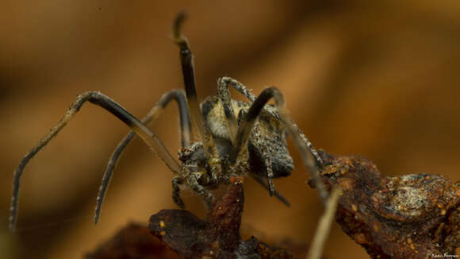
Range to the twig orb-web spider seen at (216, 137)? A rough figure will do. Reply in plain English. 32 mm or so.
